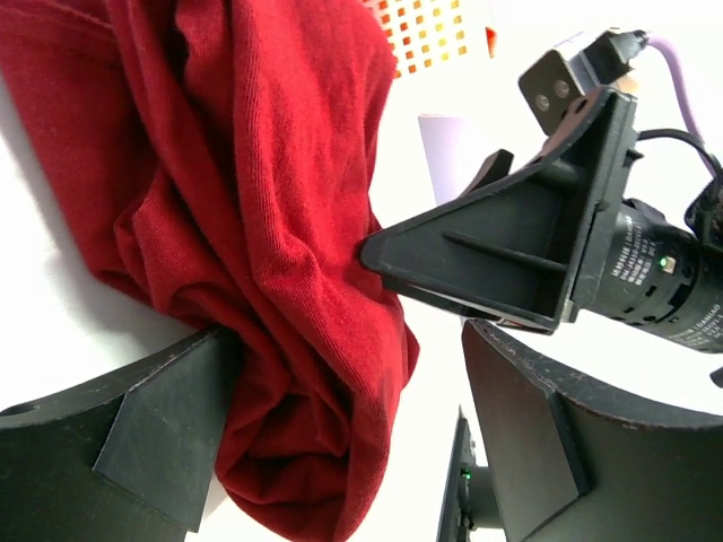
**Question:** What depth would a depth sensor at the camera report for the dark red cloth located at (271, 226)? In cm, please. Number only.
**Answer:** 11.0

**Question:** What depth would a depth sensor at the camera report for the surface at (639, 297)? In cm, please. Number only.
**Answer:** 20.9

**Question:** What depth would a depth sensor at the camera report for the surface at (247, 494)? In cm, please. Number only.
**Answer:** 14.4

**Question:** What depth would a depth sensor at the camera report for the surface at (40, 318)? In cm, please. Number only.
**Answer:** 10.6

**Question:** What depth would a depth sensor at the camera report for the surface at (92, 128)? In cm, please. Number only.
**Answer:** 12.5

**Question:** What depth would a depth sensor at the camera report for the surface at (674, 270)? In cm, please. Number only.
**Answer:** 20.5

